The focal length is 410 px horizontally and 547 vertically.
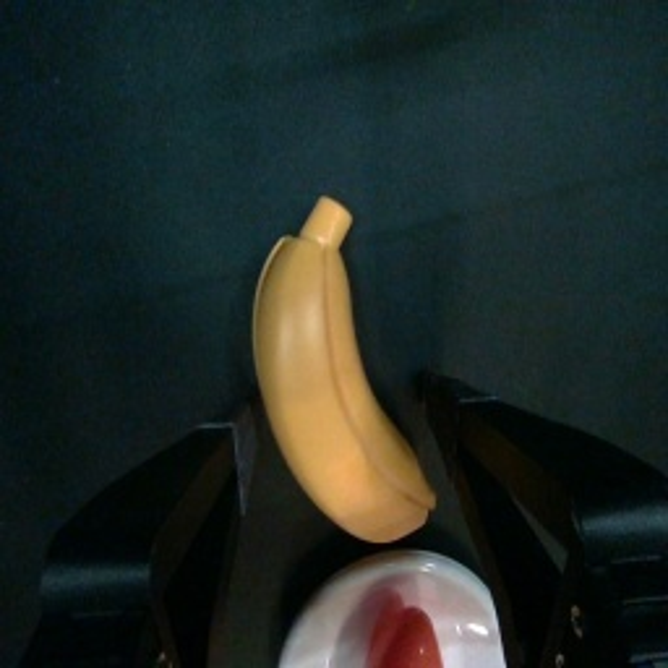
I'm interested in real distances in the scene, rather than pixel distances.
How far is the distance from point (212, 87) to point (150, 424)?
3.76 inches

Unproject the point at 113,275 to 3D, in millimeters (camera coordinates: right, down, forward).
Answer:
(-80, -17, 146)

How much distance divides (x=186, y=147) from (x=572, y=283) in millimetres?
143

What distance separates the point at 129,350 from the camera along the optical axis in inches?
5.97

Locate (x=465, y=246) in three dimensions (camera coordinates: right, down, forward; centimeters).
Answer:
(4.7, -2.4, 14.7)

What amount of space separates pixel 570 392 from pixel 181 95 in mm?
164

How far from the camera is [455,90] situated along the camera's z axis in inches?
5.37

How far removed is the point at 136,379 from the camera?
0.505 ft

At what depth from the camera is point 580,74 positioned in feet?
0.445

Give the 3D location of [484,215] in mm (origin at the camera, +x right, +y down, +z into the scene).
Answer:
(53, -32, 145)

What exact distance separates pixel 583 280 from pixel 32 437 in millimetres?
215

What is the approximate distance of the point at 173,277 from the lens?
0.483 feet

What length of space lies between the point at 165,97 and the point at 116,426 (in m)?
0.093

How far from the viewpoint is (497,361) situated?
0.156m

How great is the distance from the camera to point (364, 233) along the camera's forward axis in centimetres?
14.5

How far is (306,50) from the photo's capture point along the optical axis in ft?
0.437

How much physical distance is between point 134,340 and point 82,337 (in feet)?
0.064

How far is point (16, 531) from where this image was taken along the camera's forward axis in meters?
0.167
